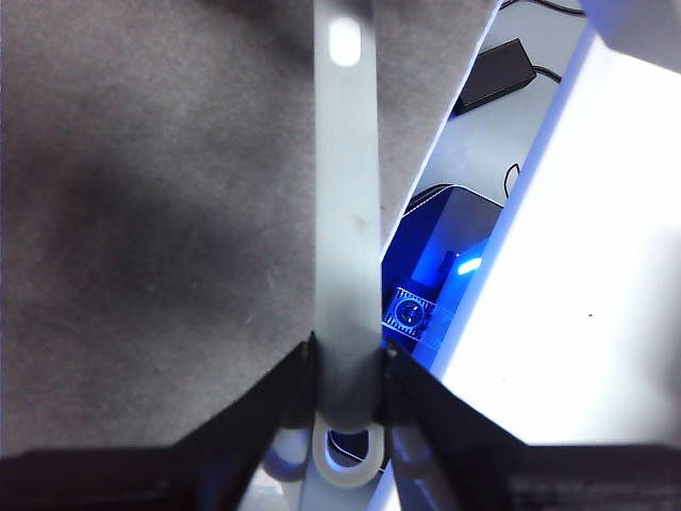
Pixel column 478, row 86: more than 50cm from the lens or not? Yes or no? Yes
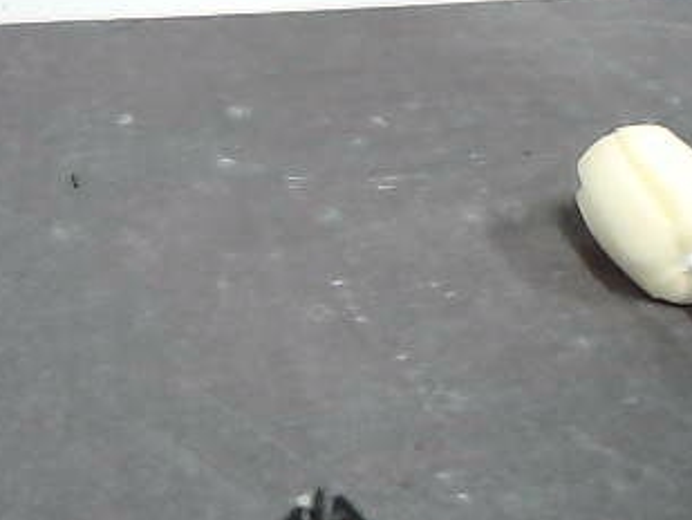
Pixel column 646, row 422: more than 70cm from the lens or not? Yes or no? No
